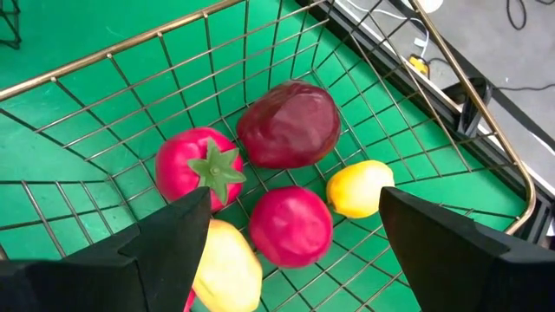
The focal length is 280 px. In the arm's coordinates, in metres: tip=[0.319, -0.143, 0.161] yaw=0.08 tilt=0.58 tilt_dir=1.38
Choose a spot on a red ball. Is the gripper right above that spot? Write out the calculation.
Red ball: at (290, 226)
Spot straight below the gripper: (262, 208)
Offset right in the picture ≈ 0.021 m
Offset up in the picture ≈ -0.014 m
Picture right, in the arm's axes = (cos(yaw), sin(yaw)) = (cos(0.08), sin(0.08)) = (0.997, 0.080)
Picture up, in the arm's axes = (-sin(yaw), cos(yaw)) = (-0.080, 0.997)
Move = offset right · picture right + offset up · picture up = 0.021 · (0.997, 0.080) + (-0.014) · (-0.080, 0.997) = (0.022, -0.012) m
New position = tip + move = (0.319, -0.143) + (0.022, -0.012) = (0.341, -0.155) m
Length of the move = √(0.022² + (-0.012)²) = 0.025 m
Lined up (within 0.02 m)? 0.025 ≥ 0.02, so no
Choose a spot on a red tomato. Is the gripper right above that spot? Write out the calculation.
Red tomato: at (199, 169)
Spot straight below the gripper: (262, 208)
Offset right in the picture ≈ -0.049 m
Offset up in the picture ≈ 0.027 m
Picture right, in the arm's axes = (cos(yaw), sin(yaw)) = (cos(0.08), sin(0.08)) = (0.997, 0.080)
Picture up, in the arm's axes = (-sin(yaw), cos(yaw)) = (-0.080, 0.997)
Move = offset right · picture right + offset up · picture up = -0.049 · (0.997, 0.080) + 0.027 · (-0.080, 0.997) = (-0.051, 0.023) m
New position = tip + move = (0.319, -0.143) + (-0.051, 0.023) = (0.268, -0.120) m
Length of the move = √((-0.051)² + 0.023²) = 0.056 m
Lined up (within 0.02 m)? 0.056 ≥ 0.02, so no
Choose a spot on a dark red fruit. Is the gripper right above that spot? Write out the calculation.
Dark red fruit: at (289, 124)
Spot straight below the gripper: (262, 208)
Offset right in the picture ≈ 0.017 m
Offset up in the picture ≈ 0.065 m
Picture right, in the arm's axes = (cos(yaw), sin(yaw)) = (cos(0.08), sin(0.08)) = (0.997, 0.080)
Picture up, in the arm's axes = (-sin(yaw), cos(yaw)) = (-0.080, 0.997)
Move = offset right · picture right + offset up · picture up = 0.017 · (0.997, 0.080) + 0.065 · (-0.080, 0.997) = (0.012, 0.066) m
New position = tip + move = (0.319, -0.143) + (0.012, 0.066) = (0.331, -0.077) m
Length of the move = √(0.012² + 0.066²) = 0.067 m
Lined up (within 0.02 m)? 0.067 ≥ 0.02, so no
